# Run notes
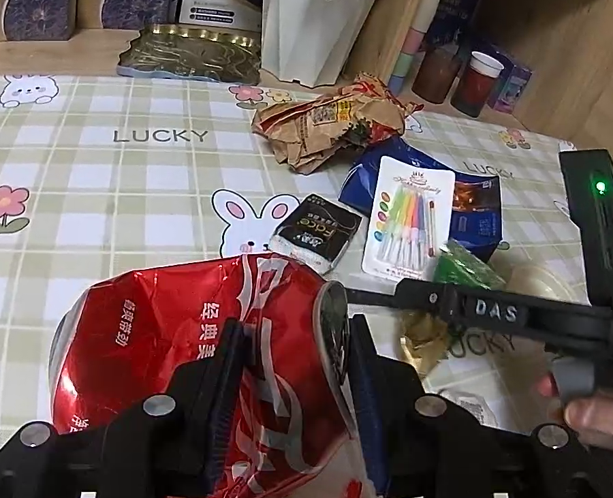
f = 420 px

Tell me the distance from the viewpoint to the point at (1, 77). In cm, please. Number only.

36.4

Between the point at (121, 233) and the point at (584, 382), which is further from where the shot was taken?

point at (121, 233)

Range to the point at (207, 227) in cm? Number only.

31.1

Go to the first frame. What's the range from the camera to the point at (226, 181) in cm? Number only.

35.2

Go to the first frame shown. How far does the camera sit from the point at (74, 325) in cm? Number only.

11.8

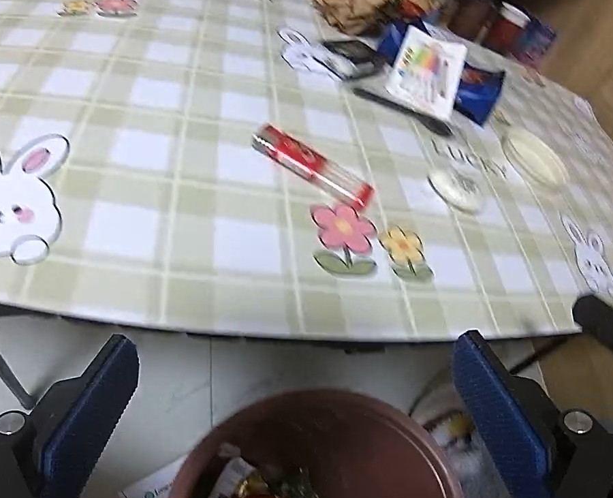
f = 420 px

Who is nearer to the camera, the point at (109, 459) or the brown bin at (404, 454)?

brown bin at (404, 454)

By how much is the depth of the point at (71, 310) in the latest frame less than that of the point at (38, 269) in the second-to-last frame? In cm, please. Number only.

7.4

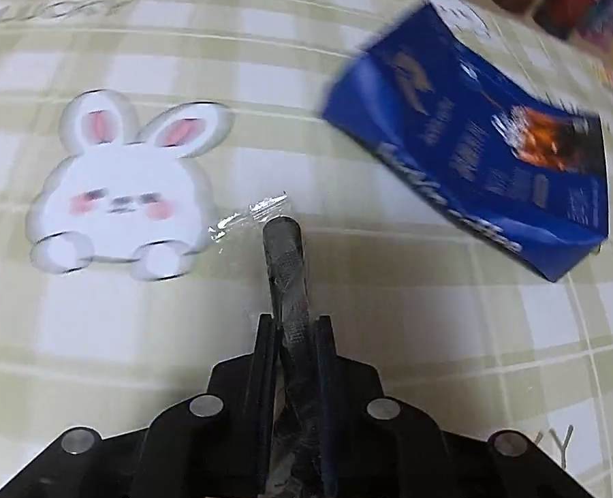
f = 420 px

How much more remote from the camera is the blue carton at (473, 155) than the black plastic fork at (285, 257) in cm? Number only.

5.4

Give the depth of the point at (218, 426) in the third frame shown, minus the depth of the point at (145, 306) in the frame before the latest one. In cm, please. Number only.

-10.6

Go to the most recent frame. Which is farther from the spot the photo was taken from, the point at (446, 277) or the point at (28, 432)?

point at (446, 277)

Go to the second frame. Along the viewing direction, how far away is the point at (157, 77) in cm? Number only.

28.2

